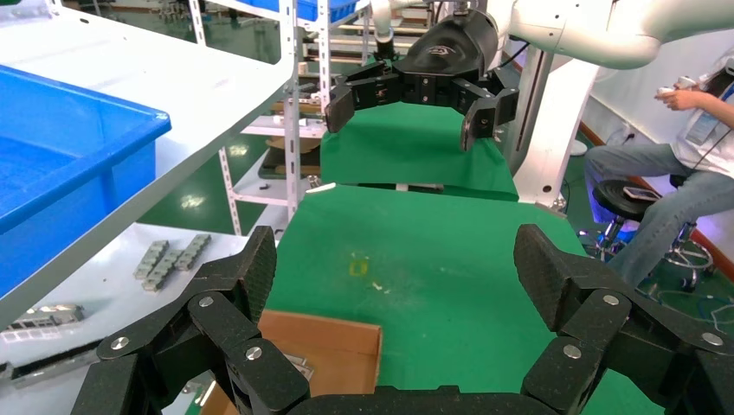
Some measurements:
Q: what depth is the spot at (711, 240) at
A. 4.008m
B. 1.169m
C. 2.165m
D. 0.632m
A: C
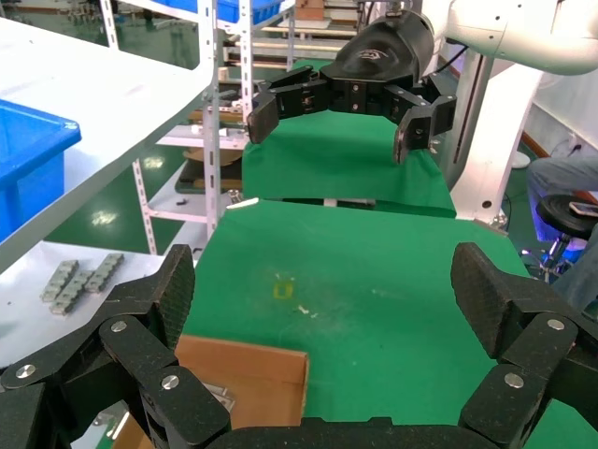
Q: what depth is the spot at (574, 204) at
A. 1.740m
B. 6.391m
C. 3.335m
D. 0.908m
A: A
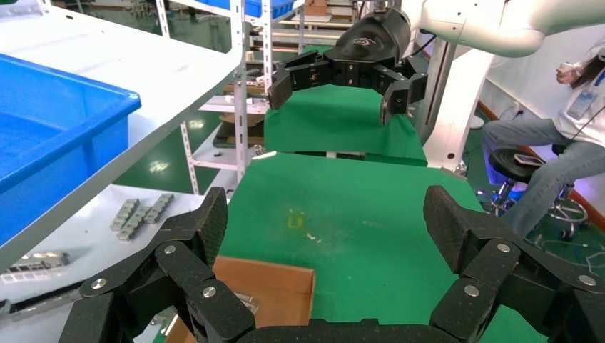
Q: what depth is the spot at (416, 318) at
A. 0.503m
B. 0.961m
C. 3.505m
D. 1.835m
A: A
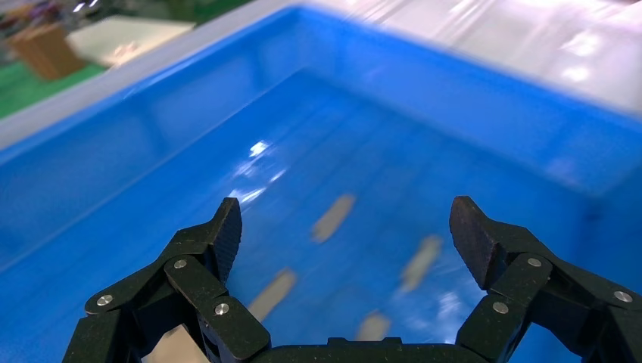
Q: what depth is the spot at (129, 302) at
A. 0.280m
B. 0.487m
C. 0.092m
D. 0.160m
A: C
